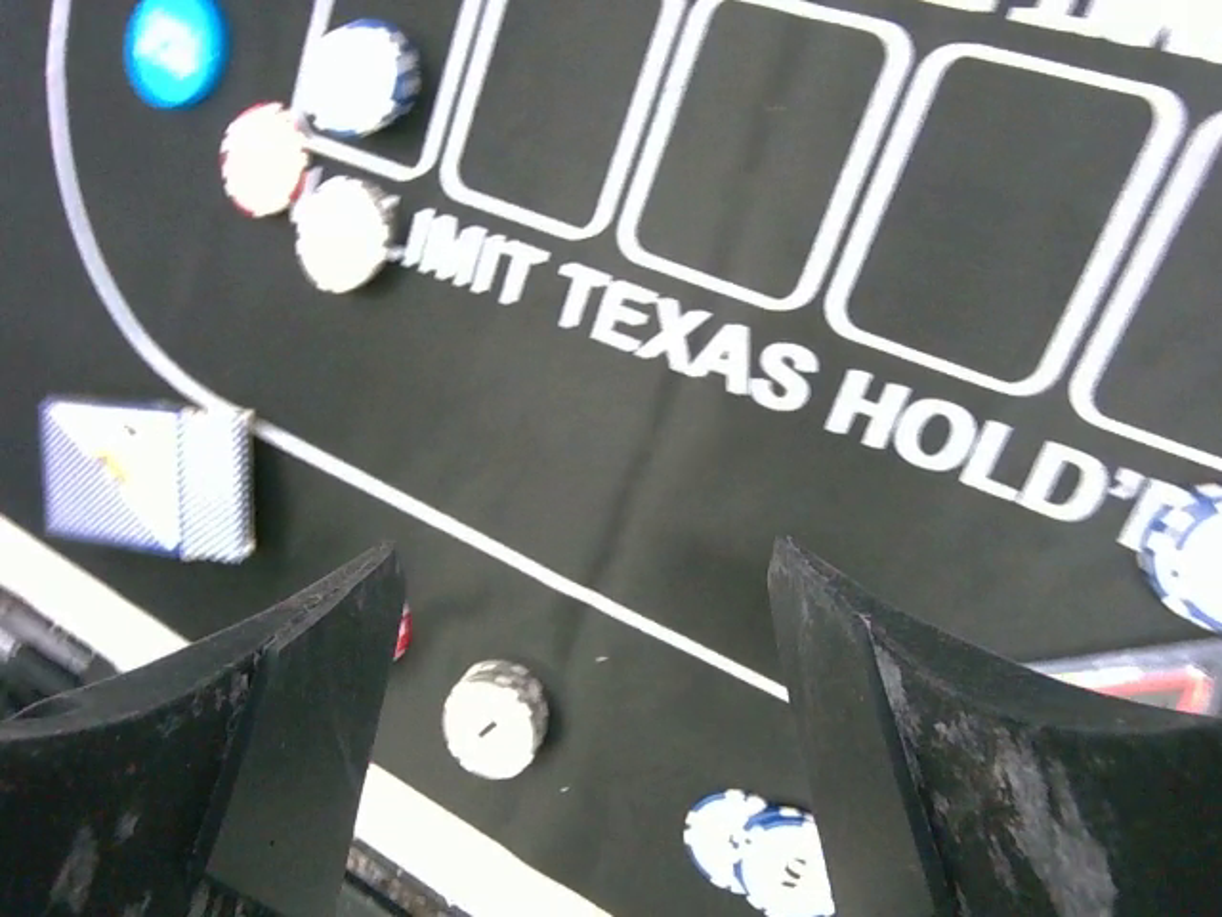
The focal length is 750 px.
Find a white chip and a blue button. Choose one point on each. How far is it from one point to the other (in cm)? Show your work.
White chip: pixel (264, 157), depth ~ 31.4 cm
Blue button: pixel (176, 48), depth ~ 32.4 cm
Offset in the image plane ~ 6.8 cm
Depth offset = 32.4 - 31.4 = 1.0 cm
Distance = sqrt(offset in the image plane**2 + depth offset**2) = sqrt(6.8**2 + 1.0**2) = 6.9 cm
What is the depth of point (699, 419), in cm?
26.9
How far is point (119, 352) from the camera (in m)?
0.365
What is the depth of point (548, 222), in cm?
28.0
